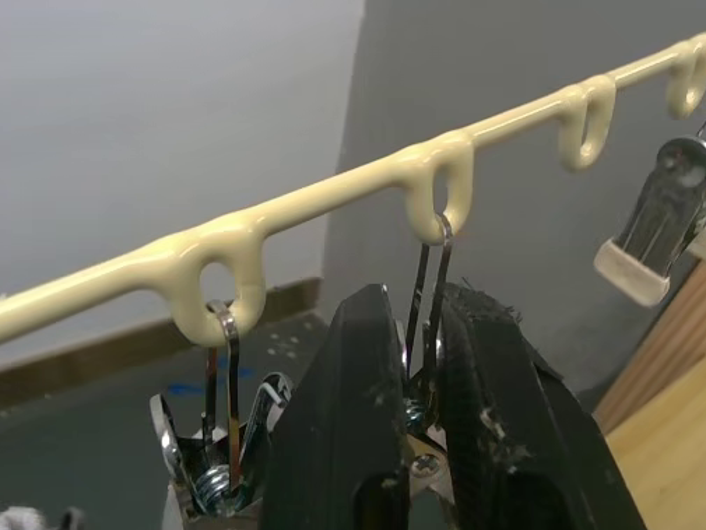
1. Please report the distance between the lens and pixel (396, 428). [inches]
approximately 2.5in
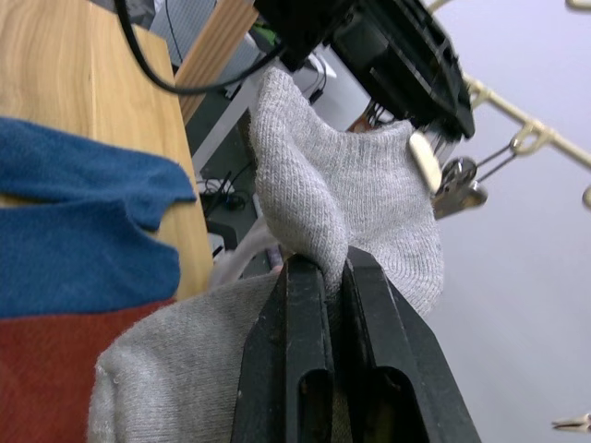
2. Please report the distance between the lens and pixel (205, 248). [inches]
approximately 13.6in
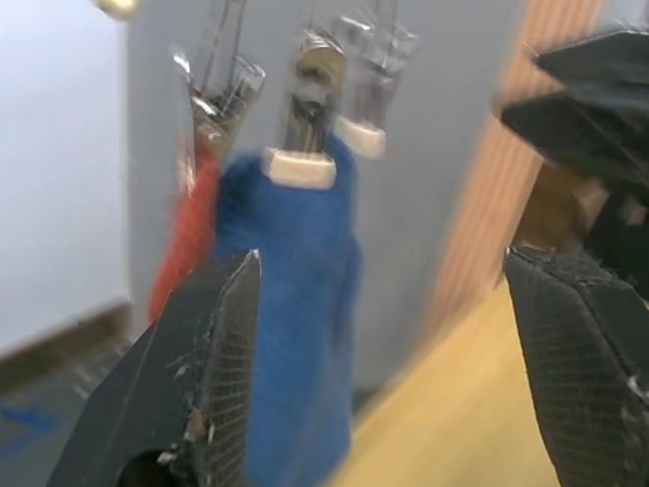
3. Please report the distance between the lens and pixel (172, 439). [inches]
approximately 2.3in
